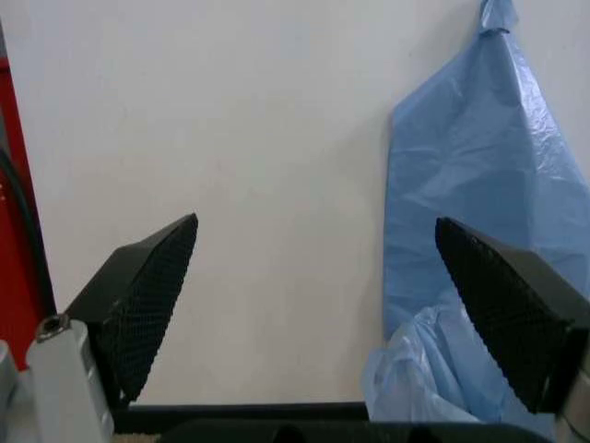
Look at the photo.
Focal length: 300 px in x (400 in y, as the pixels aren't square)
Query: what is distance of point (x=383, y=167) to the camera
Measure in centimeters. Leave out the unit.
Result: 52.4
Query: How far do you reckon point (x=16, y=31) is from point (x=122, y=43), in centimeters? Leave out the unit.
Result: 16.8
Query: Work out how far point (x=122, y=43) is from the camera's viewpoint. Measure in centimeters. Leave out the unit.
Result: 48.2
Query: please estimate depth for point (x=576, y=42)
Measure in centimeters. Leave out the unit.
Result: 48.6
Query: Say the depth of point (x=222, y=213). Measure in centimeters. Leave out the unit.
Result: 53.8
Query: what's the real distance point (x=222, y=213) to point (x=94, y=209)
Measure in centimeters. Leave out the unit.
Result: 23.2
